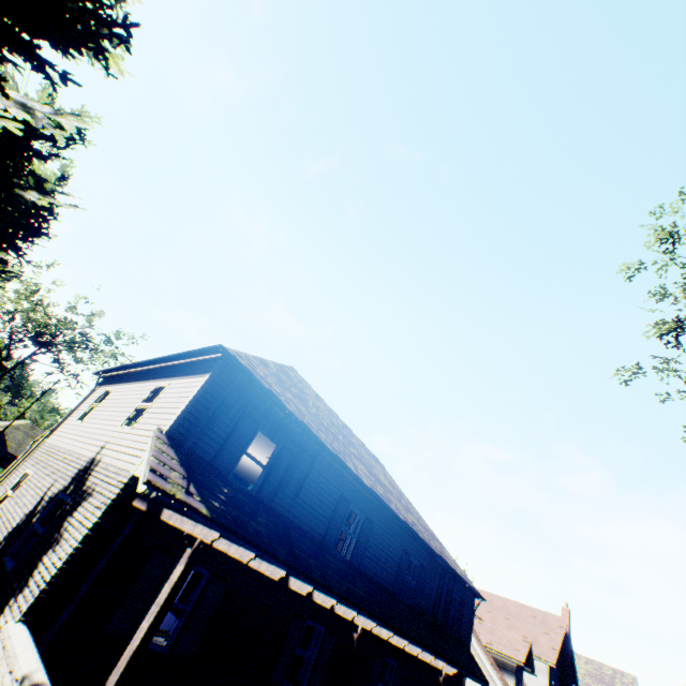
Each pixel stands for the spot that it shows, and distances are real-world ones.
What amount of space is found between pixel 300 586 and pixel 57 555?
15.6 feet

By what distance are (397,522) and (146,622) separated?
1154cm

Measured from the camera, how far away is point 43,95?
7.63 m

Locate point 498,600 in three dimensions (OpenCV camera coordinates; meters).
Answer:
(16.48, 27.24, 36.25)

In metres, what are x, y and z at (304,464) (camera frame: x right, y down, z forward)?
(-1.22, 3.90, 11.01)

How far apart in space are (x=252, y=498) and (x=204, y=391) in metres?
3.22

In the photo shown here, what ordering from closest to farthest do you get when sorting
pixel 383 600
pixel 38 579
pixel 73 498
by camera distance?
pixel 38 579
pixel 73 498
pixel 383 600

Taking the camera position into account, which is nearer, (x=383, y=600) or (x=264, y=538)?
(x=264, y=538)

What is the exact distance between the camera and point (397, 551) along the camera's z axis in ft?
46.7

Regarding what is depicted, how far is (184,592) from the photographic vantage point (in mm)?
8508

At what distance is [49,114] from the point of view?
443 cm

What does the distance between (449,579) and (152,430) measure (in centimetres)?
1664

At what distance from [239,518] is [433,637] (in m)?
11.8

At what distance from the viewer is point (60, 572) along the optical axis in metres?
6.30

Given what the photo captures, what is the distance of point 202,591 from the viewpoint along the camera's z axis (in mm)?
8125

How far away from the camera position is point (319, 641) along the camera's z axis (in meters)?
10.6

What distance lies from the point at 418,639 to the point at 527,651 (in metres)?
18.3

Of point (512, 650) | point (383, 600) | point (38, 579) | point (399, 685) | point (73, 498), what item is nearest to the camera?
point (38, 579)

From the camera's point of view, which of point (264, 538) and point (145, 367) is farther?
point (145, 367)

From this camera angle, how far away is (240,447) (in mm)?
9312

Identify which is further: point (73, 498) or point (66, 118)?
point (73, 498)

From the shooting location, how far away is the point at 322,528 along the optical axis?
11.2 meters

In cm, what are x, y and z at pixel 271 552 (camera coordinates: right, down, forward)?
(-172, 506, 828)
